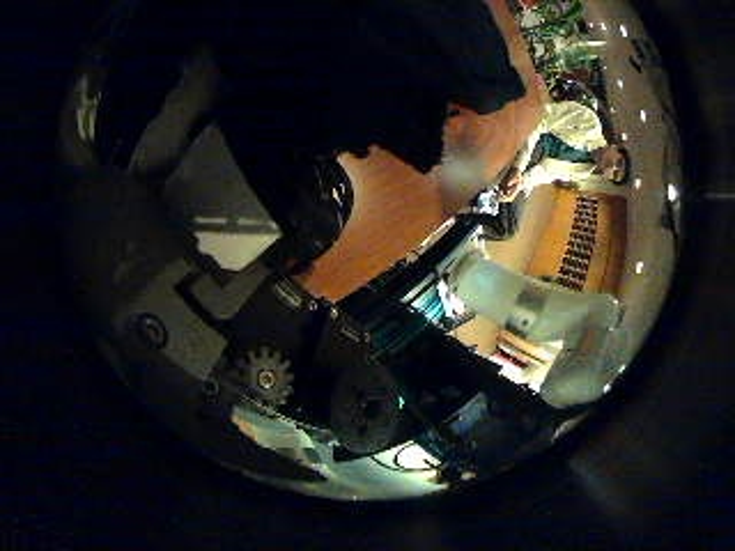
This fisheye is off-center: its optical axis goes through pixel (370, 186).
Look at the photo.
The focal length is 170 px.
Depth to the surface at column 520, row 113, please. 250 mm
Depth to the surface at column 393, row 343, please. 236 mm
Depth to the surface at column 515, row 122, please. 238 mm
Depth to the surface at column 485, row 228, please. 931 mm
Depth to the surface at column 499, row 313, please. 180 mm
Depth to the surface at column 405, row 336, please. 246 mm
